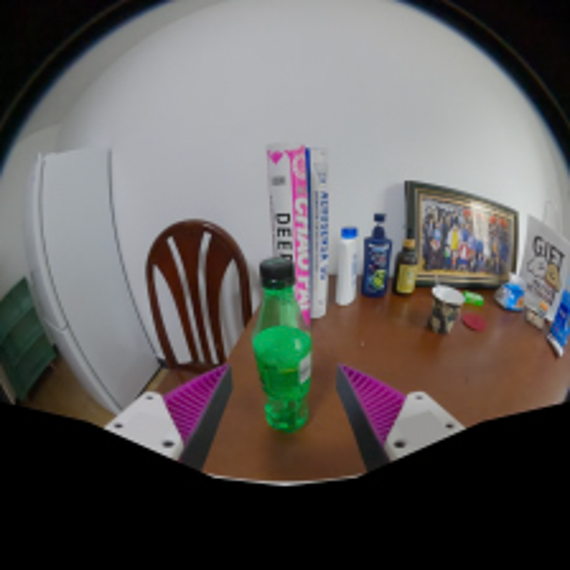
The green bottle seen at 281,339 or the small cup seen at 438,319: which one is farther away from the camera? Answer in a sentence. Ranking the green bottle seen at 281,339 and the small cup seen at 438,319 by depth, the farther comes out as the small cup.
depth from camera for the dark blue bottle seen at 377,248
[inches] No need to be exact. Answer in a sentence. The dark blue bottle seen at 377,248 sits 22 in from the camera.
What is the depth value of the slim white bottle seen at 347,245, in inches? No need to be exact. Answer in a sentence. The range from the camera to the slim white bottle seen at 347,245 is 21 in.
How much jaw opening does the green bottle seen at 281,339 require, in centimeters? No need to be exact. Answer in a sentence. The green bottle seen at 281,339 measures 6 cm across.
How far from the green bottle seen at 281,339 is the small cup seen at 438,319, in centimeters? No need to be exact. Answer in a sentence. The actual distance between the small cup seen at 438,319 and the green bottle seen at 281,339 is close to 43 cm.
